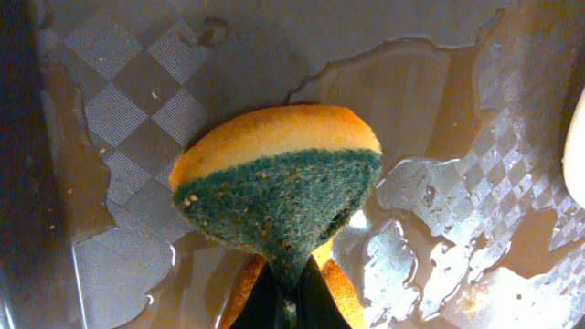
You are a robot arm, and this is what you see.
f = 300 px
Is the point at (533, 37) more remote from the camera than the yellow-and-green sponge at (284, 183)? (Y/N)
Y

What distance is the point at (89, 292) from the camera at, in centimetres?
9.2 cm

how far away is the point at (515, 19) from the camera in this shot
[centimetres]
12.5 cm

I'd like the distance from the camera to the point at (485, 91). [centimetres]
13.2 cm

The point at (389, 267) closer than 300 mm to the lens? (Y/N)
Y

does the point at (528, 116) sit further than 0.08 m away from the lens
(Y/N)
Y

